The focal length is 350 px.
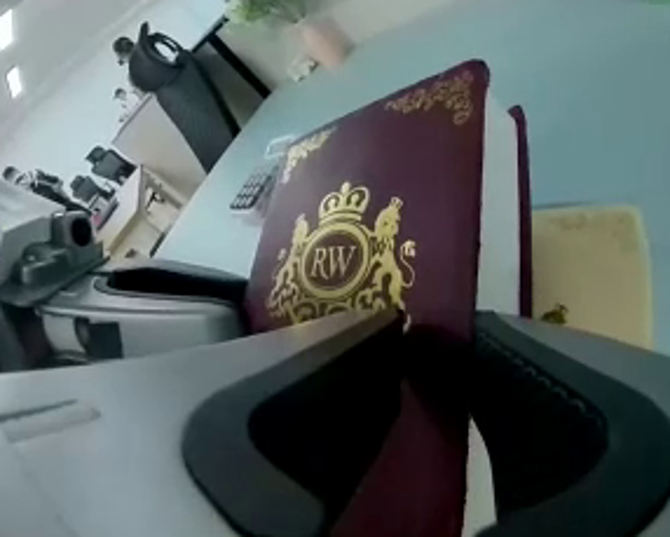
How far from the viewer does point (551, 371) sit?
0.071 metres

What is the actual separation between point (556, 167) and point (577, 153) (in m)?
0.021

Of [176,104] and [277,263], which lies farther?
[176,104]

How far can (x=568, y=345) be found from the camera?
0.078 metres

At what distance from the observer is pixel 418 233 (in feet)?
0.395

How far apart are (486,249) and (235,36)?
3.380ft

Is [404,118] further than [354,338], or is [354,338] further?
[404,118]

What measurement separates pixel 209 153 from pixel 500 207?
123.2 centimetres

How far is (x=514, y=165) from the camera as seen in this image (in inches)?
4.50

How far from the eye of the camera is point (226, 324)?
0.192 meters

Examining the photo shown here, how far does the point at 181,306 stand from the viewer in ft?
0.607

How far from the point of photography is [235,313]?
0.192 metres

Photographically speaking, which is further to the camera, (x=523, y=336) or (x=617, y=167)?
(x=617, y=167)

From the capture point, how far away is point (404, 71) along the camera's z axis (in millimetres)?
475

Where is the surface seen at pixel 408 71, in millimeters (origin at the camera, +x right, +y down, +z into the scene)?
(101, -292, 465)

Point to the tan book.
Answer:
(596, 270)

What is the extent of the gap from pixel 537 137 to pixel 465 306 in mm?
225

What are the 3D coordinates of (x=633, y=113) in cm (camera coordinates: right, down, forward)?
(22.6, -10.4, 18.7)
